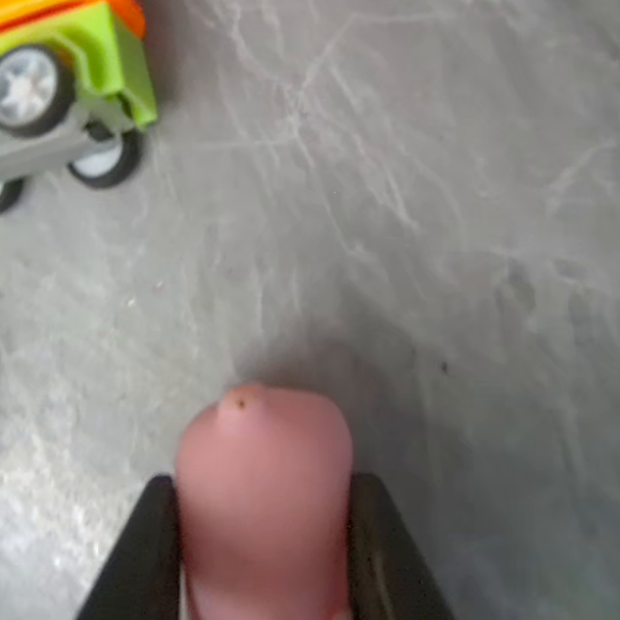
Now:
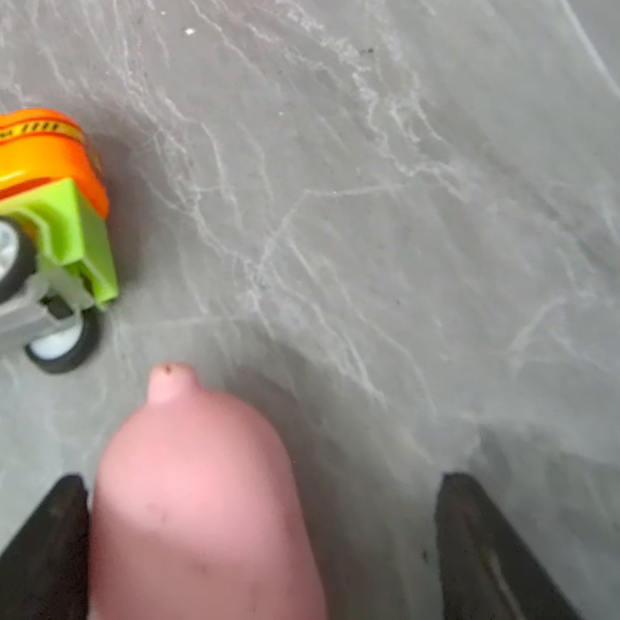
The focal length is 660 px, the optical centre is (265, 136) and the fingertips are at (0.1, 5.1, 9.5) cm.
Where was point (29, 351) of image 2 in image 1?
[72, 168]
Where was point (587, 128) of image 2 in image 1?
out of view
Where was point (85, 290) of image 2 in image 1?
[124, 115]
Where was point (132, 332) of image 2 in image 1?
[171, 152]
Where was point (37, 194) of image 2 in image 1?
[71, 17]
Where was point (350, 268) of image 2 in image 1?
[394, 100]
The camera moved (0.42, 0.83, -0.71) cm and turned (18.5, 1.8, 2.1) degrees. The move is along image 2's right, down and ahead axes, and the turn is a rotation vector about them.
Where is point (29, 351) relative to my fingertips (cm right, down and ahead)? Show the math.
In image 1: (72, 168)
Lens distortion: small, but non-square pixels can throw off triangulation
Depth by eye ≈ 11.4 cm
Right of the camera ≈ -4.1 cm
Down from the camera ≈ 3.5 cm
Offset = (right, down, depth) - fingertips = (-4.1, 3.5, 11.4) - (0.1, 5.1, 9.5) = (-4.2, -1.6, 1.9) cm
Between the fingers? no
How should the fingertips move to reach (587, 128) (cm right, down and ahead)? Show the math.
In image 1: out of view, so can't triangulate
Depth by eye ≈ 12.9 cm
Right of the camera = (x - centre x) · depth / focal length = (587 - 265) · 12.9 / 660 = 6.3 cm
Down from the camera = (y - centre y) · depth / focal length = (128 - 136) · 12.9 / 660 = -0.2 cm
Offset = (right, down, depth) - fingertips = (6.3, -0.2, 12.9) - (0.1, 5.1, 9.5) = (6.2, -5.3, 3.4) cm
Between the fingers? no
